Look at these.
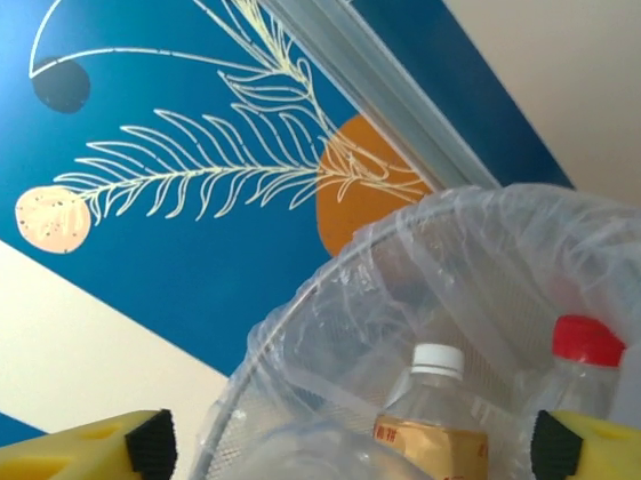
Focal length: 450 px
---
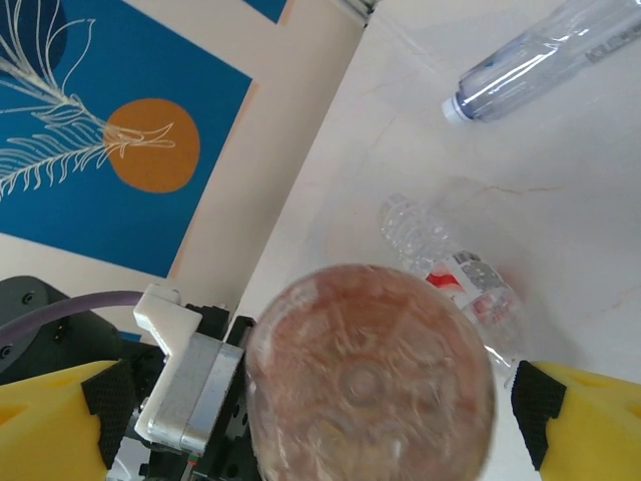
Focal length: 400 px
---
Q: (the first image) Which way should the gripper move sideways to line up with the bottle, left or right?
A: right
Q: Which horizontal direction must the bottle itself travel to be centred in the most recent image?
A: left
